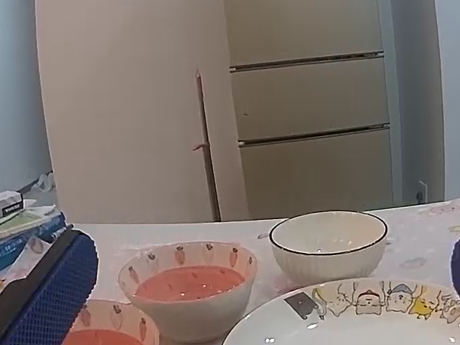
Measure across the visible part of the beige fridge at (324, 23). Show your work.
Real span: about 51.1 cm
Endpoints: (227, 33), (378, 19)
Apparent span = sqrt((378 - 227)^2 + (33 - 19)^2) = 152 px
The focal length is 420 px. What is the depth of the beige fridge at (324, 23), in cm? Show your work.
Depth = focal length * real span / apparent span = 420 * 51.1 / 152 = 141.2 cm
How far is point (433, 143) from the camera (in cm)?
162.1
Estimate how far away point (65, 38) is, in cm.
179.3
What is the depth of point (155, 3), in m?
1.807
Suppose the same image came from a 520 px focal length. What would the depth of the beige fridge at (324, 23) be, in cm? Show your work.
Depth = focal length * real span / apparent span = 520 * 51.1 / 152 = 174.8 cm
